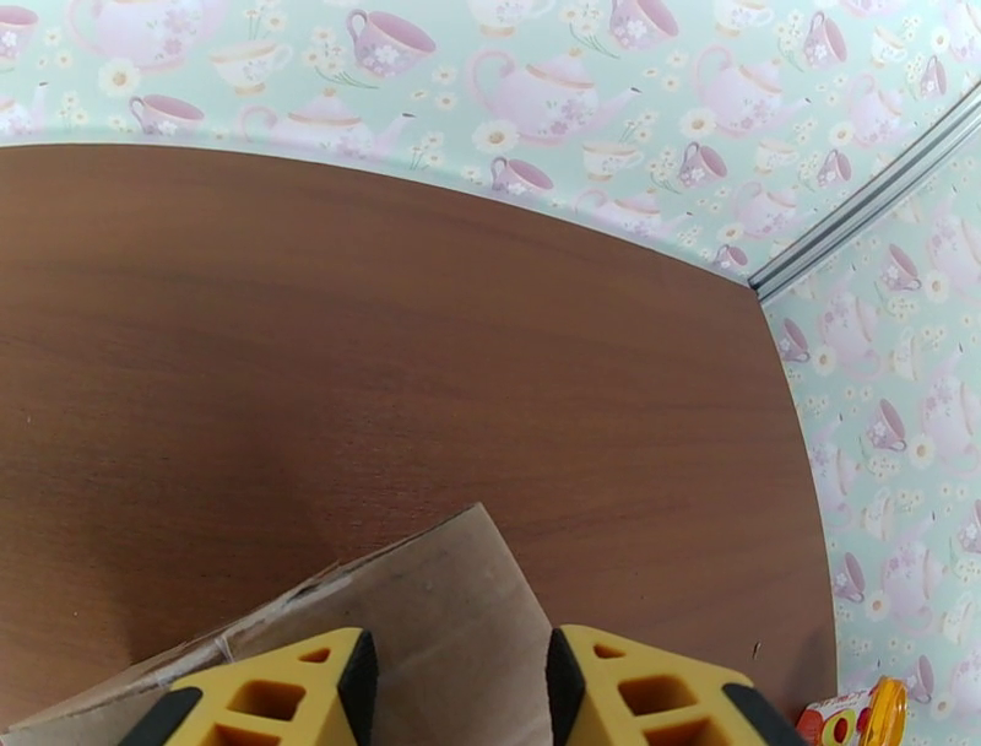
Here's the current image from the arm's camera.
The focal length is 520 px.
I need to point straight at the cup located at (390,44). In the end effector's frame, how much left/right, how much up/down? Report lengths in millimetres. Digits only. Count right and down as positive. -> (-54, -160)
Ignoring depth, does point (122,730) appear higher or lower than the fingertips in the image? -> lower
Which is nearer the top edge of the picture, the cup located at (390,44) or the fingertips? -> the cup located at (390,44)
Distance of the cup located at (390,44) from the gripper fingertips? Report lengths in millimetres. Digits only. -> 369
